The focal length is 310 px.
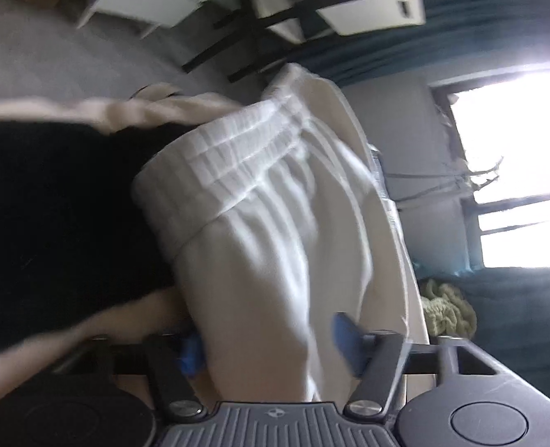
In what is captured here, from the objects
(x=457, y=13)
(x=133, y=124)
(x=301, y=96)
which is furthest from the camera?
(x=457, y=13)

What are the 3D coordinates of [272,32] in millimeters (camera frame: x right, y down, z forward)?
(-12, -742, 1022)

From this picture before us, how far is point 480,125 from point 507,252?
777mm

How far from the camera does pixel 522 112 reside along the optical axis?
1290 mm

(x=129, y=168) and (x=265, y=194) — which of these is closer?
(x=129, y=168)

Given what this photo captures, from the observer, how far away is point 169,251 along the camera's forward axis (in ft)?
0.443

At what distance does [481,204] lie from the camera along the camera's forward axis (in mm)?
1532

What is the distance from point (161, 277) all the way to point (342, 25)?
1.234 metres

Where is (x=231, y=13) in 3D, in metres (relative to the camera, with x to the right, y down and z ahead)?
(-0.234, -1.148, 1.376)

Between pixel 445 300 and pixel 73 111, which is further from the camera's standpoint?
pixel 445 300

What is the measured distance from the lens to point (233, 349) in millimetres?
127

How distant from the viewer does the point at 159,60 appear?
105.9 cm

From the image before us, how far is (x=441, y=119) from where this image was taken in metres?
1.446

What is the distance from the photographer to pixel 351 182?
0.295 metres

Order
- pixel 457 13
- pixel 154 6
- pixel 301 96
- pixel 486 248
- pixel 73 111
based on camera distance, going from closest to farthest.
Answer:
pixel 73 111 < pixel 301 96 < pixel 154 6 < pixel 457 13 < pixel 486 248

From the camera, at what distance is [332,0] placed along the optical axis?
818mm

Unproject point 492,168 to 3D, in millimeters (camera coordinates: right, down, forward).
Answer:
(988, -271, 1127)

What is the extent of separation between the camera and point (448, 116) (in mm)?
1474

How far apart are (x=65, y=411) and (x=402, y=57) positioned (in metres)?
1.792

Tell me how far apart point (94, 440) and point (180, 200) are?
10.7 centimetres

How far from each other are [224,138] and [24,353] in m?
0.136

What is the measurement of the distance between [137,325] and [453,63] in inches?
73.12

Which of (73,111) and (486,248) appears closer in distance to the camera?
(73,111)
